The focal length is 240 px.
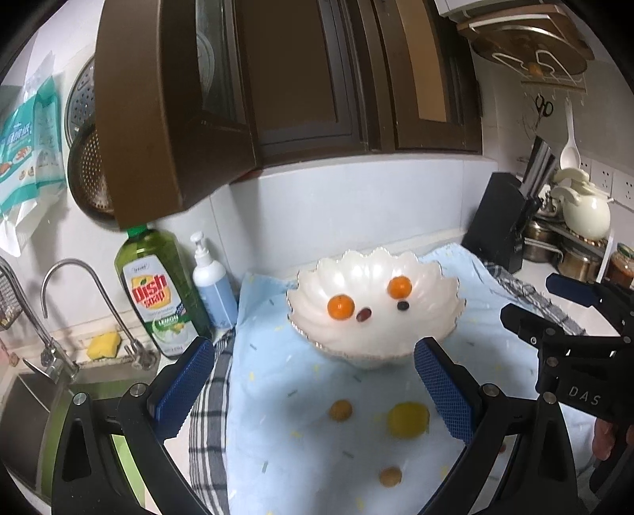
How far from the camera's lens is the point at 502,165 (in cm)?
52.7

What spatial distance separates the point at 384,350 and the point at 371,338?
37 millimetres

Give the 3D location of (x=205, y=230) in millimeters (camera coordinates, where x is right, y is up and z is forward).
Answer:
(-194, 70, 401)

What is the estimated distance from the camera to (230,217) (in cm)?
40.5

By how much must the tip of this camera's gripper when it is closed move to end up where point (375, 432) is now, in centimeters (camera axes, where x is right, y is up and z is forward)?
(7.2, -15.5, 10.1)

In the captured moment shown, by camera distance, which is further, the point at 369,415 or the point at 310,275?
the point at 310,275

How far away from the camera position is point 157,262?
0.291 m

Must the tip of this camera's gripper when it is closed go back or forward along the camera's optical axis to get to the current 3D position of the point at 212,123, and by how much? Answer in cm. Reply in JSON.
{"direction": "forward", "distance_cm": 4.0}

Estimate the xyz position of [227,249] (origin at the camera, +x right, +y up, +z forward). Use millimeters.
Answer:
(-159, 37, 429)

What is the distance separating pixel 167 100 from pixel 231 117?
0.248 m

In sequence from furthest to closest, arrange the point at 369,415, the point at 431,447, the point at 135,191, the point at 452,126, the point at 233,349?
the point at 452,126
the point at 233,349
the point at 369,415
the point at 431,447
the point at 135,191

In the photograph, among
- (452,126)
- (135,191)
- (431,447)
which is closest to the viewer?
(135,191)

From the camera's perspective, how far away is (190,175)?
134 millimetres

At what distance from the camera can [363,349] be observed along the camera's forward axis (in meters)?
0.341

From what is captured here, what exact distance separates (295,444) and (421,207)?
0.523m

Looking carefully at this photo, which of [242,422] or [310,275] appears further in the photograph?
[310,275]

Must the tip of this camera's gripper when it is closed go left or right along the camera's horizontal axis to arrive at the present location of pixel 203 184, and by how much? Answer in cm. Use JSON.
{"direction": "left", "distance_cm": 7.8}

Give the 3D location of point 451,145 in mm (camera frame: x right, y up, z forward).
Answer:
(381, 343, 536)

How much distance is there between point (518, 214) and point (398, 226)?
283mm

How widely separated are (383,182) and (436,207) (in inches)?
6.81

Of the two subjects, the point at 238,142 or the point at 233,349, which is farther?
the point at 233,349

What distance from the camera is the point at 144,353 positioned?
0.364 metres

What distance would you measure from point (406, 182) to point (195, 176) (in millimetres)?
450

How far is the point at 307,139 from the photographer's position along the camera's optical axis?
0.518 m

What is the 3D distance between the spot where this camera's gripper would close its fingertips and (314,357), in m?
0.239

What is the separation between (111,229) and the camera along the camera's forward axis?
33.3cm

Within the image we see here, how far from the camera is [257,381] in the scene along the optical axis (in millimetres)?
316
